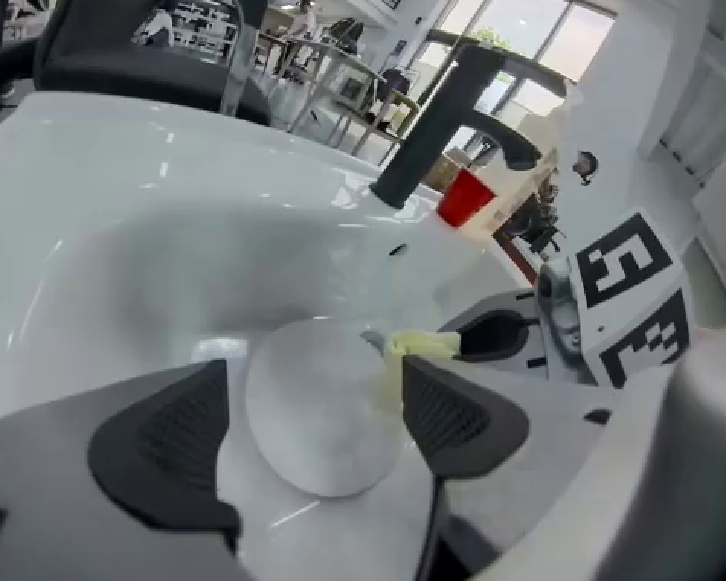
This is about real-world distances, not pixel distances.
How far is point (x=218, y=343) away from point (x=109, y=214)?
approx. 128 millimetres
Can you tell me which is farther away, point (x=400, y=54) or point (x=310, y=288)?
point (x=400, y=54)
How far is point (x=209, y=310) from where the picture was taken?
approx. 152 millimetres
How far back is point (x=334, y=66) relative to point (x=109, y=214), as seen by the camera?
approx. 1181 millimetres
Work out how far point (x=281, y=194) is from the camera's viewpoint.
approx. 147 millimetres
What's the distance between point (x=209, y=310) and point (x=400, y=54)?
approx. 6103 millimetres
